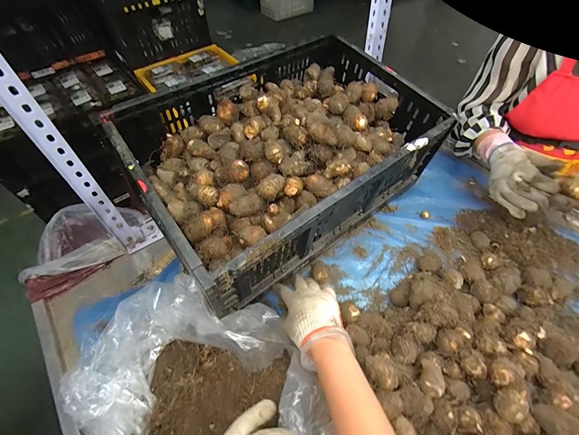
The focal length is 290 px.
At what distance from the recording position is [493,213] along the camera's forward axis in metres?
0.704

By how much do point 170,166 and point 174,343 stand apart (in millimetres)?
355

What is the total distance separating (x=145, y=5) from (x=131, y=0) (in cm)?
5.1

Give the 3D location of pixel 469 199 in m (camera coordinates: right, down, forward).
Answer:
(0.455, -0.045, 0.736)

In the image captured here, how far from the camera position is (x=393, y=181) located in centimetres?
67.8

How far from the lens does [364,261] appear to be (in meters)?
0.643

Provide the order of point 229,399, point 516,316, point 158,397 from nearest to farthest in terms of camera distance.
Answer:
point 229,399, point 158,397, point 516,316

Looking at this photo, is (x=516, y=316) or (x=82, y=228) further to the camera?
(x=82, y=228)

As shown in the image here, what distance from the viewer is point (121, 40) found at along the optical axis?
3.900 ft

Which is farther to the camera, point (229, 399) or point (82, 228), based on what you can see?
point (82, 228)

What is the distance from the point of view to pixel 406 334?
487 mm

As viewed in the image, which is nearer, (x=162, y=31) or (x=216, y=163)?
(x=216, y=163)

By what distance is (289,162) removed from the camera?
0.554 meters

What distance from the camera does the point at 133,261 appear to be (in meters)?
0.652

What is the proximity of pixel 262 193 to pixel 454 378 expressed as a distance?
427mm

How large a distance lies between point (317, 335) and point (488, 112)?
66.1 cm

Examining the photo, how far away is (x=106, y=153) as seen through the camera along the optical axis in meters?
1.230

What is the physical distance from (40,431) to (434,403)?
1.674m

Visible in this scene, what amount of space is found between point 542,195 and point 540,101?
0.233 meters

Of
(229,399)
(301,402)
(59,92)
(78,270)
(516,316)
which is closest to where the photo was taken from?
(301,402)

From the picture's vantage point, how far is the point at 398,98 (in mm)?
673

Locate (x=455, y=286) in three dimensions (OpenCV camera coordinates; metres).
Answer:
(0.325, 0.135, 0.570)

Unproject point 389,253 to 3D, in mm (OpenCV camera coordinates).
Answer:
(224, 80, 654)
